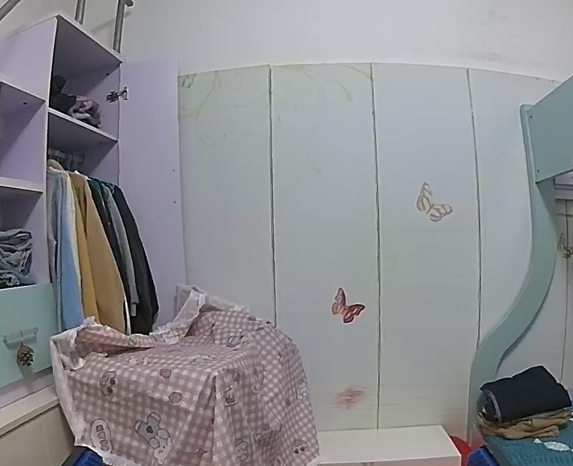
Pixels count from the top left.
Input: distance from camera to pixel (421, 417) in feet? Return JSON.
Output: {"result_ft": 5.4}
Input: Determine the distance from pixel (421, 417) to pixel (343, 7). Measure in feet. Return JSON.
Output: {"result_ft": 5.8}
Input: Distance from pixel (404, 464) to pixel (270, 96) in feet? Return JSON.
Output: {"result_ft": 4.8}
Input: If you stretched a string from pixel (392, 36) straight to pixel (384, 153), how long would it be in feet? Return JSON.
Output: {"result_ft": 1.8}
Input: Find the distance between pixel (270, 96) and the camera. Measure in feet. Return JSON.
Output: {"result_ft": 5.8}
Input: Which is at a greater distance from the camera, pixel (404, 464) or pixel (309, 64)? Return JSON.
Output: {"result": "pixel (309, 64)"}
Input: How far off is pixel (384, 153) from whoever took this picture in feet? Return JSON.
Output: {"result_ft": 5.6}
Input: Find the distance between pixel (343, 7) and the camera. Measure in feet. Return JSON.
Output: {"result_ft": 5.9}
